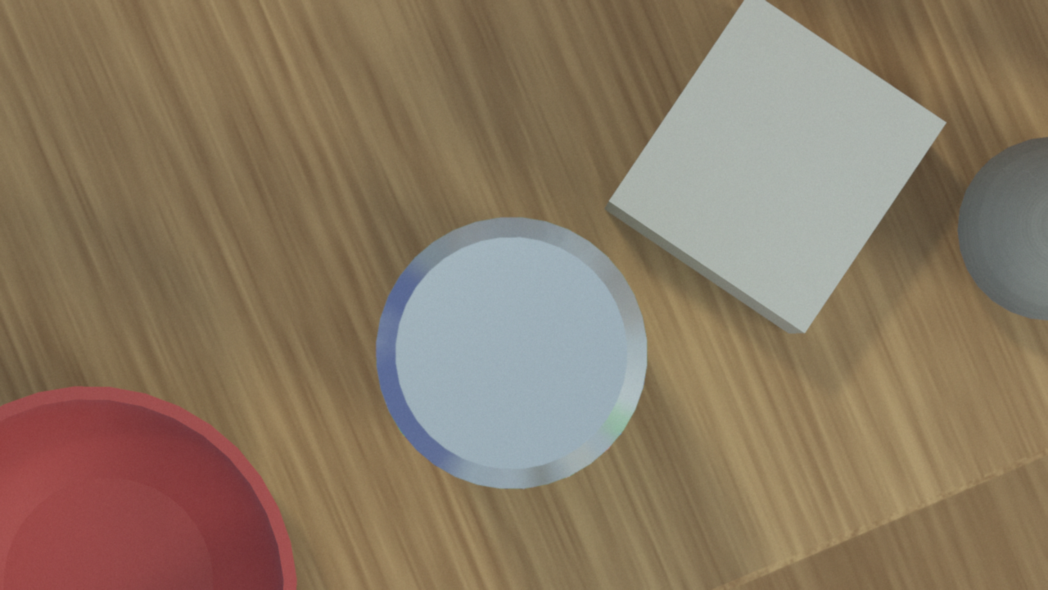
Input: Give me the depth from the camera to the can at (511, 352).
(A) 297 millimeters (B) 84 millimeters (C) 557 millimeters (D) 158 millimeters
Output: C
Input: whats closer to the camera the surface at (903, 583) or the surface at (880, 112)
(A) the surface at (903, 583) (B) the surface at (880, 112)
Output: B
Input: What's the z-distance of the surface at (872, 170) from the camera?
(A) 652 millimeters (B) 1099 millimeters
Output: A
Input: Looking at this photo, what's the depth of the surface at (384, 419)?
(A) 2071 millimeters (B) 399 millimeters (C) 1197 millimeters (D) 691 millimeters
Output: D
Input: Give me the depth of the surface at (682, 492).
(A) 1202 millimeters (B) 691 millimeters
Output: B
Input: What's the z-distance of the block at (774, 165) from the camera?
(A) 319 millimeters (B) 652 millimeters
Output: B
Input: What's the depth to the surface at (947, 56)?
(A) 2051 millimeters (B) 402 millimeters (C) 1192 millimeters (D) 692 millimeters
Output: D
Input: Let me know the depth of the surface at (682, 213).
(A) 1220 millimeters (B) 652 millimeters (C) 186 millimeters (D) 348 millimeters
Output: B
